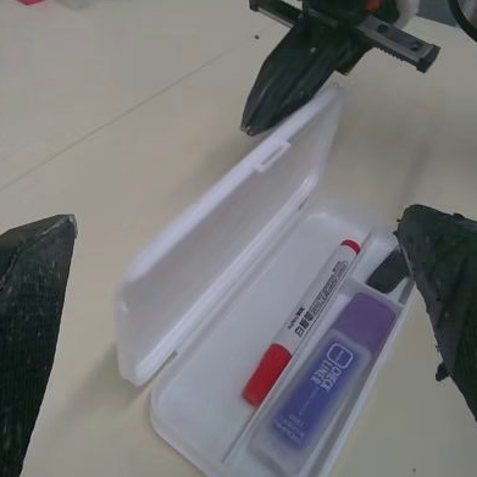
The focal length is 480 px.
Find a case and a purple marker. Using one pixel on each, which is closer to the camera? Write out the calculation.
Case: at (205, 299), depth ~ 27.8 cm
Purple marker: at (287, 439), depth ~ 22.1 cm
Depths: 22.1 < 27.8
Closer: purple marker
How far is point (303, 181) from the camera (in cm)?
34.1
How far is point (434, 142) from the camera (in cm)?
41.3
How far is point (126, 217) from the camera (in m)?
0.34
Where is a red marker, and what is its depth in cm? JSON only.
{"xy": [308, 311], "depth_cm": 27.9}
